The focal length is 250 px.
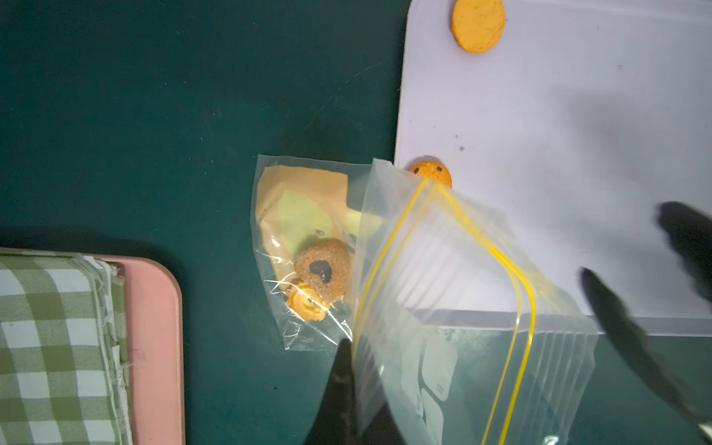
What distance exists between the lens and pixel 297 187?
0.664 feet

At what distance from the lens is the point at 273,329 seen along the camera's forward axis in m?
0.233

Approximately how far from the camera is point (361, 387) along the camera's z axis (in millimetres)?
71

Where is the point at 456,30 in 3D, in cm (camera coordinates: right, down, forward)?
(7.9, -13.1, 19.0)

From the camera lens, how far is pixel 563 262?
0.760ft

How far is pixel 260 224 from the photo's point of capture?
0.202 m

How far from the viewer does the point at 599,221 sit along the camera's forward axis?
227mm

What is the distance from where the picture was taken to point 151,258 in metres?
0.217

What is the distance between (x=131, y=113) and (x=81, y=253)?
0.111 m

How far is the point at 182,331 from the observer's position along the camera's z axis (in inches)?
8.99

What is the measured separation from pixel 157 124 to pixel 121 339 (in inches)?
6.90

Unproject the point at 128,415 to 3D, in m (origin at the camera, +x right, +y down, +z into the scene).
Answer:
(-0.205, 0.174, 0.229)

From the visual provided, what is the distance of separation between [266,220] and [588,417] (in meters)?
0.382

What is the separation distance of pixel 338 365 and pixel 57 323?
28.3 cm

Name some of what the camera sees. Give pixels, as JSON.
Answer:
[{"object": "resealable bag", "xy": [442, 269]}]

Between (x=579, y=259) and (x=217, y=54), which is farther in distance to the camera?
(x=579, y=259)

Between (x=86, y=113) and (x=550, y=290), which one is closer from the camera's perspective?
(x=86, y=113)
